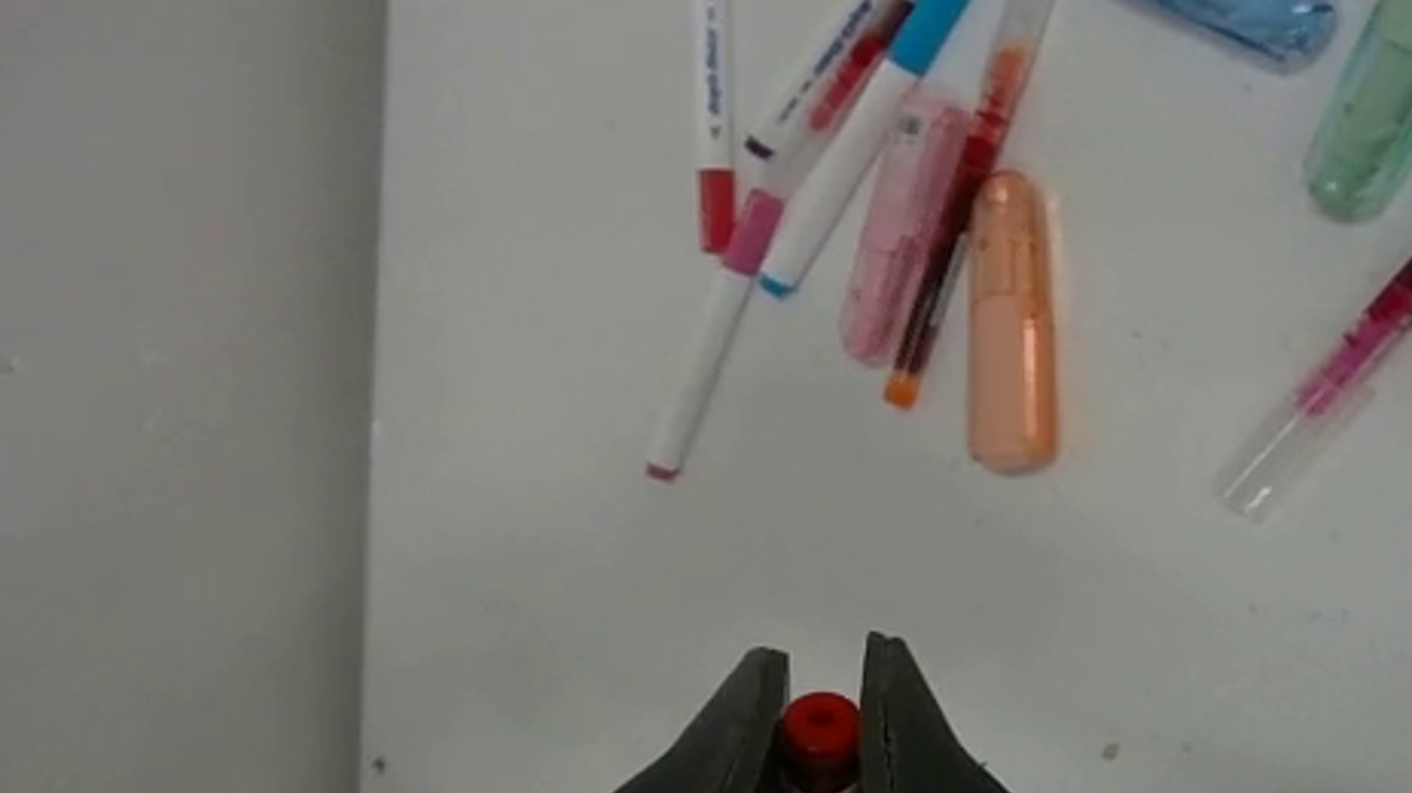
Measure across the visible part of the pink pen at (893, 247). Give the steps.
Actual size ≈ 8.6 cm
Opposite edges: (857, 362), (942, 94)
Size in pixels = √((942 - 857)² + (362 - 94)²) = 281 px
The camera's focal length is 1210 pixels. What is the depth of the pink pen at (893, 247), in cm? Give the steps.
Distance from the camera = focal length · actual size / size in pixels = 1210 · 8.6 / 281 = 37.0 cm
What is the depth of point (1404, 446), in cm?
27.4
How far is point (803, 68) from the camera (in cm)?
40.9
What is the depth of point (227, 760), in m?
0.716
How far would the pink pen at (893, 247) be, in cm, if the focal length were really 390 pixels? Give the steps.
Distance from the camera = focal length · actual size / size in pixels = 390 · 8.6 / 281 = 11.9 cm
